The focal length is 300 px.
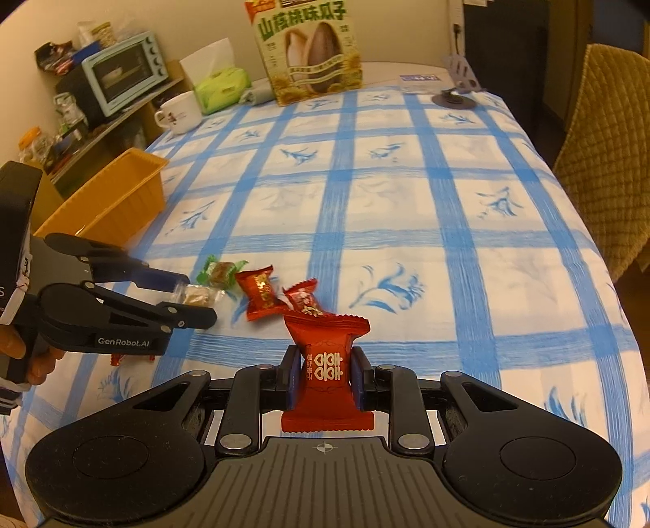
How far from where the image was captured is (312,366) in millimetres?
128

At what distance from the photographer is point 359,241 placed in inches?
10.59

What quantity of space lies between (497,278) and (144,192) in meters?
0.401

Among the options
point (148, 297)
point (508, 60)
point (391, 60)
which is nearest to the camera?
point (148, 297)

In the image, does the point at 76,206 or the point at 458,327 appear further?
the point at 76,206

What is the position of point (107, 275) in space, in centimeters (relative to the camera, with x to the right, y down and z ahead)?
(-17.3, -0.4, 19.8)

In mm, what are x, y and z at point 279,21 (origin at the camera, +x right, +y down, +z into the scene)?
(-81, -474, 399)

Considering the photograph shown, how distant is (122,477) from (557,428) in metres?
0.094

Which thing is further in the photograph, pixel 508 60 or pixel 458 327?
pixel 508 60

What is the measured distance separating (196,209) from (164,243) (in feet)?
0.202

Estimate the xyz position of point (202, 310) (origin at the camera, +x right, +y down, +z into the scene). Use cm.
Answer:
(-9.5, 2.3, 22.2)

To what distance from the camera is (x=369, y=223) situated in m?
0.281

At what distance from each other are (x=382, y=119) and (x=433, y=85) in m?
0.177

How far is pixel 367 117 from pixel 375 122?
2.7 cm

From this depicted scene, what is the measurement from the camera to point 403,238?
0.857 ft

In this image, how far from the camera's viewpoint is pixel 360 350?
0.129 m

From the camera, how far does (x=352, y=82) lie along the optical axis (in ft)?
1.758

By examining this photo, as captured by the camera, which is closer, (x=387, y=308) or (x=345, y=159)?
(x=387, y=308)

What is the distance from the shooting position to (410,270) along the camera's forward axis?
23.9cm

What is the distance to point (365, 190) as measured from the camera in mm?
313

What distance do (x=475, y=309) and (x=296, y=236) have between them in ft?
0.566

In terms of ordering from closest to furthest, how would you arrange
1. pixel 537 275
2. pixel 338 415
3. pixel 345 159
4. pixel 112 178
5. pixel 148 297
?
pixel 338 415
pixel 537 275
pixel 148 297
pixel 345 159
pixel 112 178

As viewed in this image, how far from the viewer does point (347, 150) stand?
0.374 meters
